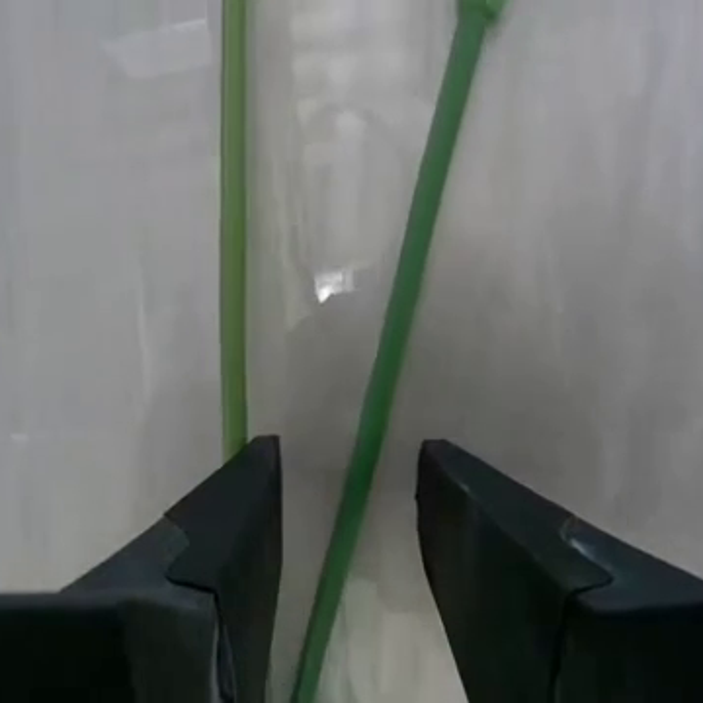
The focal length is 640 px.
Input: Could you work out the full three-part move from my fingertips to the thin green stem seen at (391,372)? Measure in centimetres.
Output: 0.7 to the right, 1.7 up and 0.1 forward
